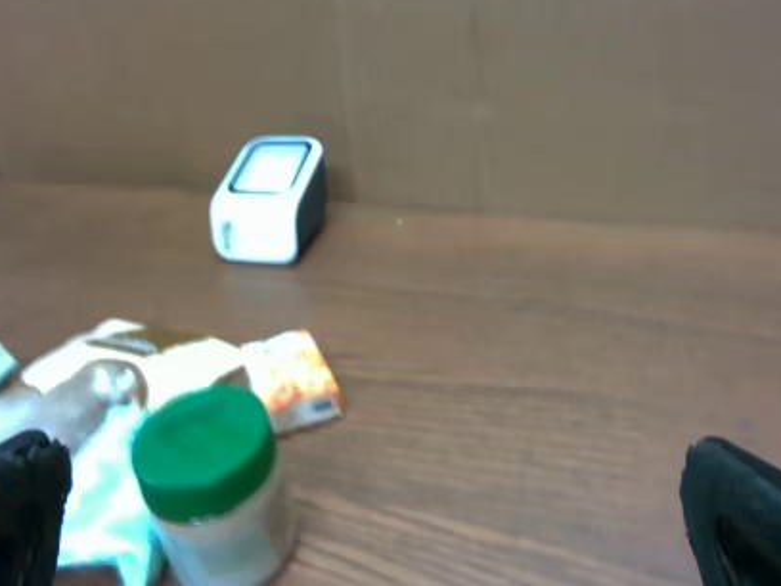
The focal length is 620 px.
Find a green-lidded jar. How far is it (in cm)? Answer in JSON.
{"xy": [207, 468], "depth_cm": 27.5}
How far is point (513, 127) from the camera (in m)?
0.614
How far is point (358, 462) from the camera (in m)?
0.375
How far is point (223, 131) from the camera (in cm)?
75.4
